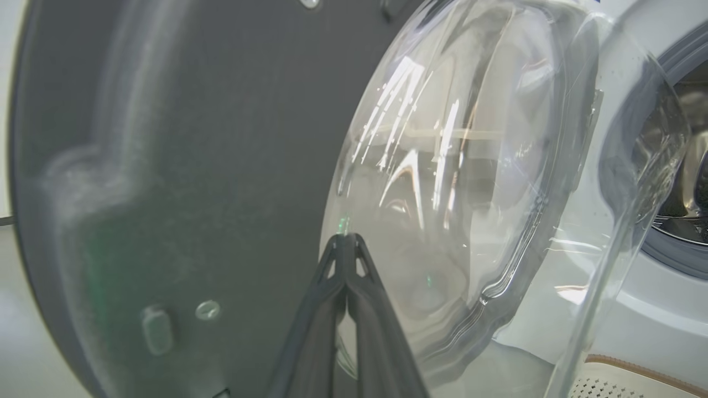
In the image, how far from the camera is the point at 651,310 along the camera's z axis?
0.355m

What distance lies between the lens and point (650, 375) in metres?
0.366

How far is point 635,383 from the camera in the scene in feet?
1.227

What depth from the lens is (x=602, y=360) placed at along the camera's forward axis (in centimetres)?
39.5

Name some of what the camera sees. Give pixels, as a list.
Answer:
- glass (458,183)

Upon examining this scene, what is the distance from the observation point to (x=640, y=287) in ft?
1.177
